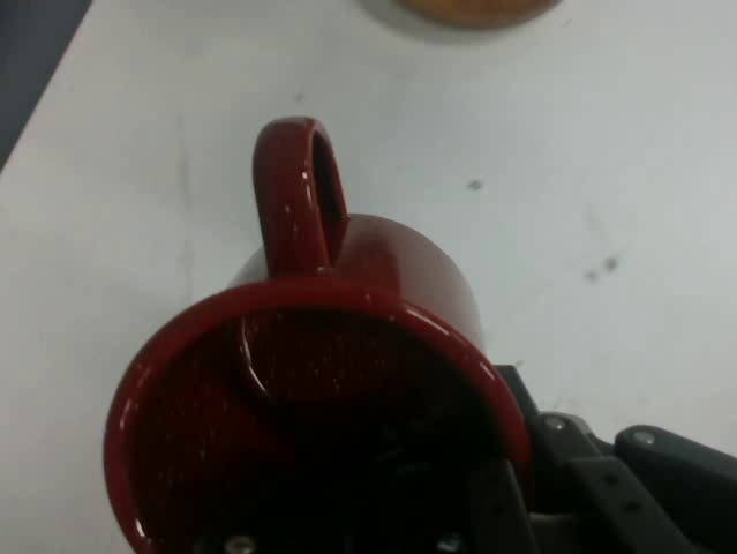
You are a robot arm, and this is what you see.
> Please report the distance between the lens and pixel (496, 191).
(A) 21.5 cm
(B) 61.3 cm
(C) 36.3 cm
C
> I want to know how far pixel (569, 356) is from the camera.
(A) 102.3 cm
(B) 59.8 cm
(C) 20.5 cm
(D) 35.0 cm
D
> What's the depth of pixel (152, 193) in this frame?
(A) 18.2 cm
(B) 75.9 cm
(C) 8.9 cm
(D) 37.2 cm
D
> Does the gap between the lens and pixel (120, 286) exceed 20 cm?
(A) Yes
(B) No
A
